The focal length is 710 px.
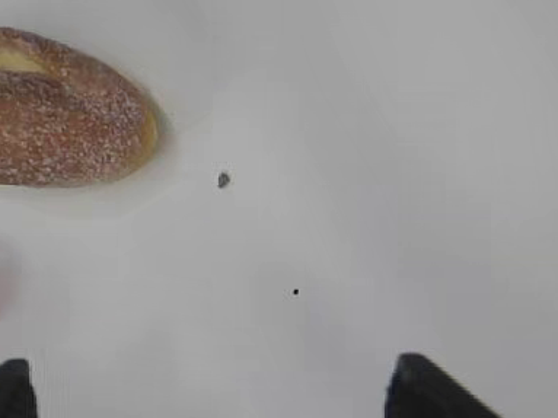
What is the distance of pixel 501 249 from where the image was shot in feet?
1.011

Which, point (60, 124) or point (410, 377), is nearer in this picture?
point (410, 377)

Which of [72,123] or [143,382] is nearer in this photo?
[72,123]

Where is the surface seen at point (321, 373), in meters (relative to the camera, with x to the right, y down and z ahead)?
(0.018, 0.072, 0.312)

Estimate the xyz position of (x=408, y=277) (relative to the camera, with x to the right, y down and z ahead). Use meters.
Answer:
(0.055, 0.029, 0.310)

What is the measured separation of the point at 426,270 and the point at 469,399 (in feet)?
0.690

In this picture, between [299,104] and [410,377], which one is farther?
[299,104]

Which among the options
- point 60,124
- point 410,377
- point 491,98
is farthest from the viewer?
point 491,98

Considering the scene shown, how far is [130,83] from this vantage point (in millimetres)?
296

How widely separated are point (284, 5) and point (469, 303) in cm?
15.0

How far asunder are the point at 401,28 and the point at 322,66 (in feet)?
0.118

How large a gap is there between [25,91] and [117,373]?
13.3 centimetres

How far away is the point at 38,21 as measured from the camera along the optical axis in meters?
0.323

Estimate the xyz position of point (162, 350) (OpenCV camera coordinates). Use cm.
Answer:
(-5.2, 6.4, 31.7)

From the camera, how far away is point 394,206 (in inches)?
12.25

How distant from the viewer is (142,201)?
0.318 m

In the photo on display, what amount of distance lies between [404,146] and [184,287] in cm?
11.4

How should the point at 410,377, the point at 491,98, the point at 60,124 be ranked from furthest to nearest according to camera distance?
the point at 491,98 → the point at 60,124 → the point at 410,377

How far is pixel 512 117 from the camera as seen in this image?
0.309 meters

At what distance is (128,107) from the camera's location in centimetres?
28.5

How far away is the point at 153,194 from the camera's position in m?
0.318

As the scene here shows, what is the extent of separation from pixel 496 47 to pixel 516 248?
0.084 metres

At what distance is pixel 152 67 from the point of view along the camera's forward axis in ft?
1.047
